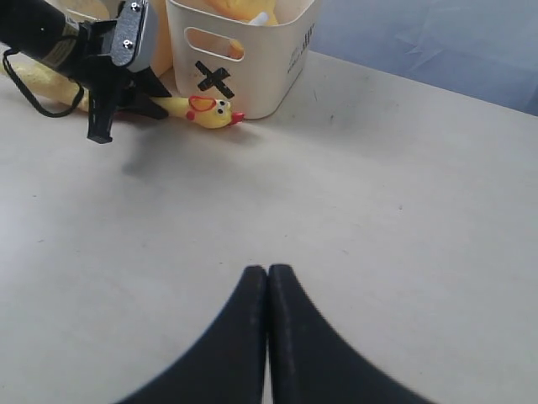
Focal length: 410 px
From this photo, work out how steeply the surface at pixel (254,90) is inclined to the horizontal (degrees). 83°
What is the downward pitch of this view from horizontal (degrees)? 47°
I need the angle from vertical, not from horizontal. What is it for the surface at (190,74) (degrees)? 4°
